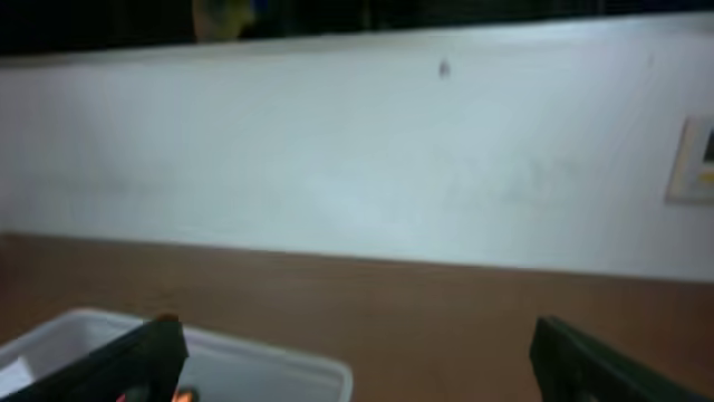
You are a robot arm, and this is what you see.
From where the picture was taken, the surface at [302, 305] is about 55.1 cm away.
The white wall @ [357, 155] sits 64.5 cm from the camera.
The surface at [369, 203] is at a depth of 66.7 cm.
